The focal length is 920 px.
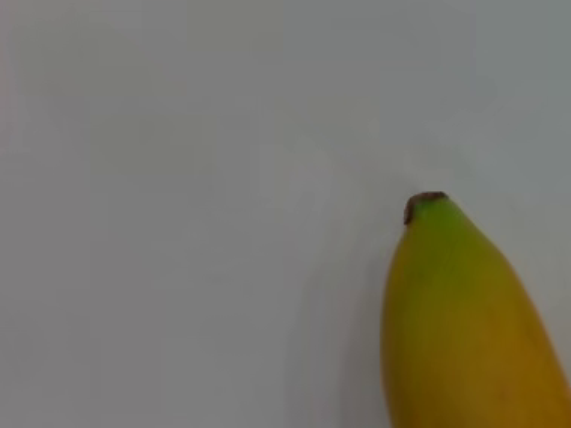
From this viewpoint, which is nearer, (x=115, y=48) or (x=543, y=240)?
(x=543, y=240)

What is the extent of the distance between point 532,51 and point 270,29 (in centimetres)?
6.4

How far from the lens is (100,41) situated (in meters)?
0.236

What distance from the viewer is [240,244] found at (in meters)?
0.220

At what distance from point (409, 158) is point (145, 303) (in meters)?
0.072

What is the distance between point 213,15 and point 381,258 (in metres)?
0.075

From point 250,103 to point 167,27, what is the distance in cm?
3.1

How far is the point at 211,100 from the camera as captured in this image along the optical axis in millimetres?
228

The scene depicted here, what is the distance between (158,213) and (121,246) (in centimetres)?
1.2

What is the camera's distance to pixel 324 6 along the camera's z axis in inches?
8.95

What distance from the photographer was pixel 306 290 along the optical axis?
21.6 cm

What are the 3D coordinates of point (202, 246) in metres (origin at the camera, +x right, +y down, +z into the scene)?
(-0.020, 0.008, 0.221)

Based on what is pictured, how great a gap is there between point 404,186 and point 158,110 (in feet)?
0.212

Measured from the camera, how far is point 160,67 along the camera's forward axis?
0.232 m

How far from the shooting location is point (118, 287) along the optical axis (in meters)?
0.225

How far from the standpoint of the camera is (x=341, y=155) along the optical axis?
0.720 feet

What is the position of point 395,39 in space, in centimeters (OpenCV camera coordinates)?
(2.7, -4.3, 22.3)

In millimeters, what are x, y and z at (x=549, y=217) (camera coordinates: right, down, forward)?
(59, 1, 209)

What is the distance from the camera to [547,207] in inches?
8.23
